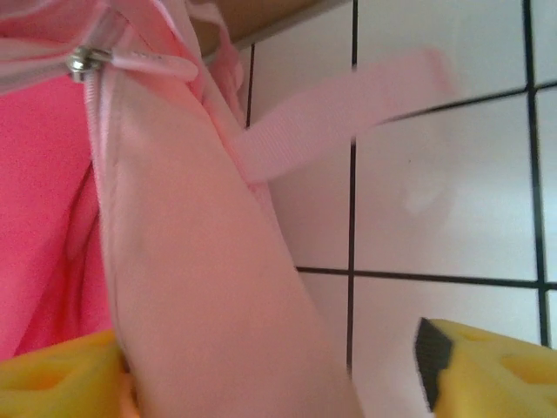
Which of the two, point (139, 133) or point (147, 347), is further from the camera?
Point (139, 133).
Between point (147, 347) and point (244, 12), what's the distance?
301 mm.
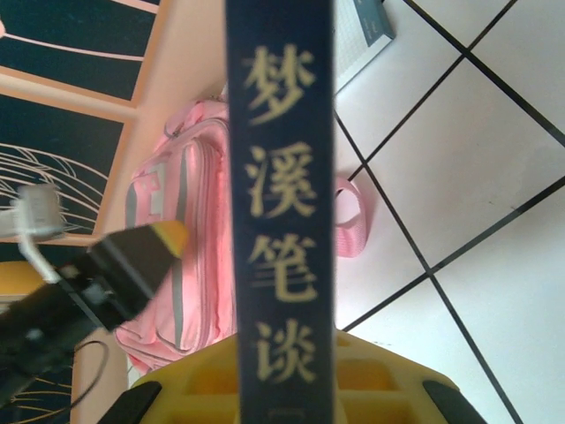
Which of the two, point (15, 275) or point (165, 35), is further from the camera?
Point (15, 275).
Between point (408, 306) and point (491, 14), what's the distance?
189 mm.
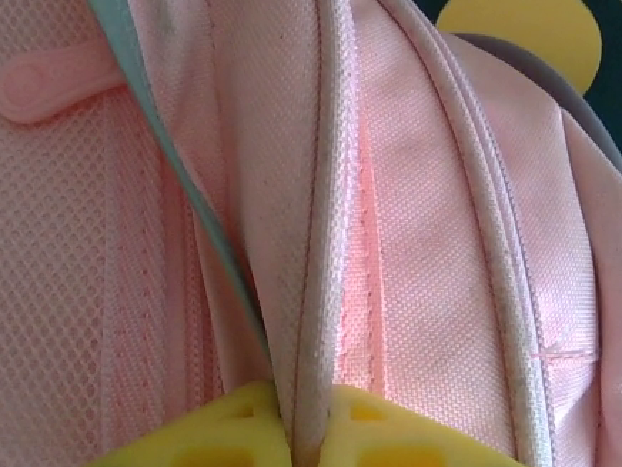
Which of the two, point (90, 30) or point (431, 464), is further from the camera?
Point (90, 30).
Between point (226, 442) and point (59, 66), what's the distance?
84 mm.
